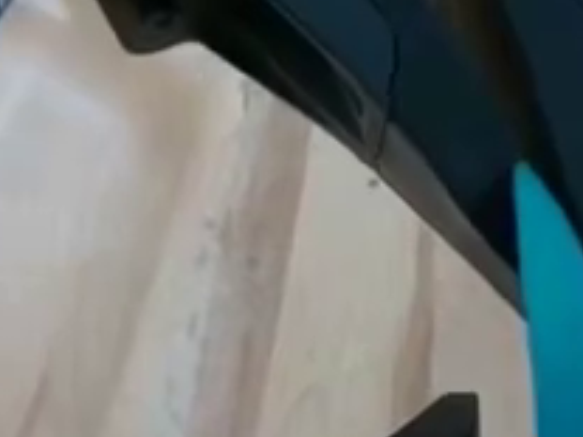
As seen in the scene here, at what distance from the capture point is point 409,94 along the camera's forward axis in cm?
10.2

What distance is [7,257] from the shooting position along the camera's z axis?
0.348 meters

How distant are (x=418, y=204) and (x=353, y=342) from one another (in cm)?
15.1

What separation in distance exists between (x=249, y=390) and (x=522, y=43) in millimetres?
177

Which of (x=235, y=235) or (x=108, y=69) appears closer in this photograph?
(x=235, y=235)

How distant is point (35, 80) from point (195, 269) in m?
0.177

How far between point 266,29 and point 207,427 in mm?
160

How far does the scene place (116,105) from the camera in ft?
1.329

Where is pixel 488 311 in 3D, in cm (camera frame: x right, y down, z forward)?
(5.6, 2.6, 25.1)

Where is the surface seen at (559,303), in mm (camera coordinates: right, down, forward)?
(29, 9, 96)

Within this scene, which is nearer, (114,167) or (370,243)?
(370,243)

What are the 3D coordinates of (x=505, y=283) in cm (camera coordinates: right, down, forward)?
(2.6, 0.8, 10.8)

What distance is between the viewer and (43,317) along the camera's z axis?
0.317 meters

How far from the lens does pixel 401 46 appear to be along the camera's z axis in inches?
4.02

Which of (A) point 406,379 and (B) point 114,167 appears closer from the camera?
(A) point 406,379

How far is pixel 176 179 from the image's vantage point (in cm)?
35.1

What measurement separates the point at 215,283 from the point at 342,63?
0.203 m

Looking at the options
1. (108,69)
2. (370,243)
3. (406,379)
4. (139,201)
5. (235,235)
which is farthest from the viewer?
(108,69)

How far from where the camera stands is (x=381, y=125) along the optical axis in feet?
0.346

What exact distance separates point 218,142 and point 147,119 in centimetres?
4.2

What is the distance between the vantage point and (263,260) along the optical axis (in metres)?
0.300

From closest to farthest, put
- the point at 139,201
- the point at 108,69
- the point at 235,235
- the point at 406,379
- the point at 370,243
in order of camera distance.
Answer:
the point at 406,379 → the point at 370,243 → the point at 235,235 → the point at 139,201 → the point at 108,69

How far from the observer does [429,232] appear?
0.928ft
